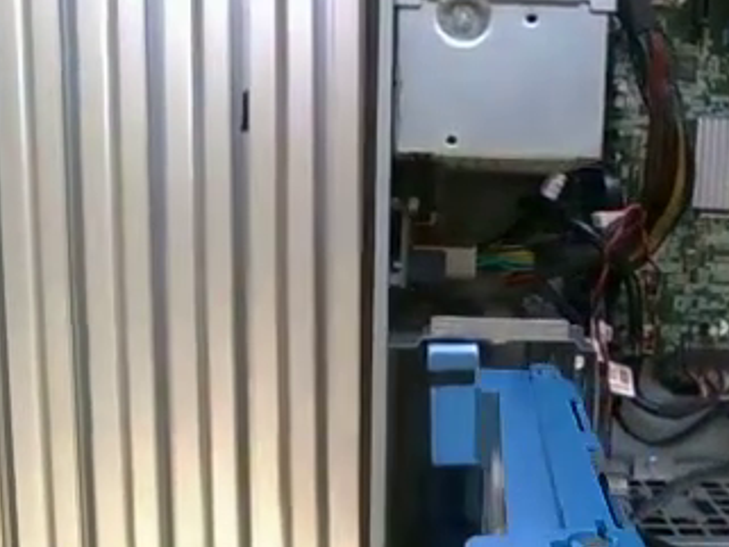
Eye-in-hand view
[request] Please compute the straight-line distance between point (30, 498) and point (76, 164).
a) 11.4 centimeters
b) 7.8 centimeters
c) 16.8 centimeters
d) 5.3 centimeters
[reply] c)
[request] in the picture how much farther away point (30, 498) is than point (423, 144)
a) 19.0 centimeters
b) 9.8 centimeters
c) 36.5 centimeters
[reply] a)
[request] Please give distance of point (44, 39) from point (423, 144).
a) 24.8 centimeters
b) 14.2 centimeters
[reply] a)
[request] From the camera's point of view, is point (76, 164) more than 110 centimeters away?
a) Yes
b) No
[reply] b)
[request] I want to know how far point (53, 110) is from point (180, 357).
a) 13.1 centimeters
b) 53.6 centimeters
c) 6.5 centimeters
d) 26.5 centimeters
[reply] a)
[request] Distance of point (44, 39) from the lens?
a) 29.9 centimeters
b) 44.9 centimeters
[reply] b)
